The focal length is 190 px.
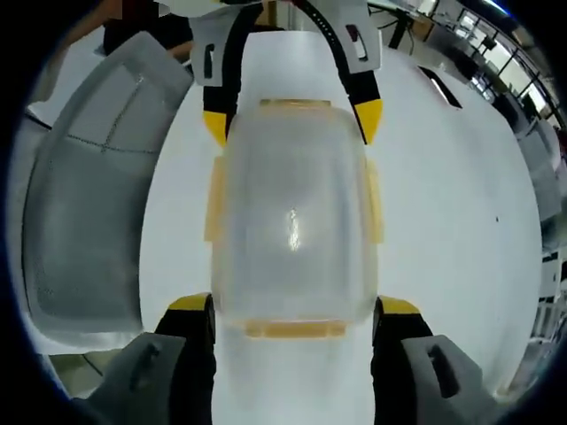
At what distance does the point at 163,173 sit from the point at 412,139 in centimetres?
35.9

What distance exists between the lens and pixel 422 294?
0.170 metres

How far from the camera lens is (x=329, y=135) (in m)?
0.144

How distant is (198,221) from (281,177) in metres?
0.113

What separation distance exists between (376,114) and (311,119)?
0.057 m

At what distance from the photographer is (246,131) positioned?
0.442 ft

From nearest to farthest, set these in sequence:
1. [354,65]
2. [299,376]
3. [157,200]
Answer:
[354,65], [299,376], [157,200]

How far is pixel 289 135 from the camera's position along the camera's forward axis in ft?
0.462

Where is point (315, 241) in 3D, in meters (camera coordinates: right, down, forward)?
(0.020, 0.019, 0.138)

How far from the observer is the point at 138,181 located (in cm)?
21.5

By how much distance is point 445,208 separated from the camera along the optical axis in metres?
0.196

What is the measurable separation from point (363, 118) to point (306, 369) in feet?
0.788

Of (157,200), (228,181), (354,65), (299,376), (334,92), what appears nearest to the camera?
(354,65)

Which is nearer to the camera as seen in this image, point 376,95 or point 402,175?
point 376,95

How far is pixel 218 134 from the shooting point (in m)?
0.136

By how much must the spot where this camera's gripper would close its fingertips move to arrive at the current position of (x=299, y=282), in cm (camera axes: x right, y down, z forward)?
(-0.4, -0.6, 0.3)

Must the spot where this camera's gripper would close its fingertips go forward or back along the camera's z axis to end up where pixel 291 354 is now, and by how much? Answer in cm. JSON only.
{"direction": "forward", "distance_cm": 3.0}

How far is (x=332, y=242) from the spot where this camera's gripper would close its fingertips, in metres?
0.042

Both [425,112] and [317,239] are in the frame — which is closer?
[317,239]

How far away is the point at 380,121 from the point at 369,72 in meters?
0.178

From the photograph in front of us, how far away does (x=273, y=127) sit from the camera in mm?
138

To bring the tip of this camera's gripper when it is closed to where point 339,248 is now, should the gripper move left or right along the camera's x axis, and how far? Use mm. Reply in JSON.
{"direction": "right", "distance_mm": 27}

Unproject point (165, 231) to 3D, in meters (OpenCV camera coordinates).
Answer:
(-0.148, 0.019, 0.189)

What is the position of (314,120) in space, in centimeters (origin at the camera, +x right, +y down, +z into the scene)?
(2.2, -8.0, 14.3)

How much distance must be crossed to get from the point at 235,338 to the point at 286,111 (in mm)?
225

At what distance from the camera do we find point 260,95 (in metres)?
0.236
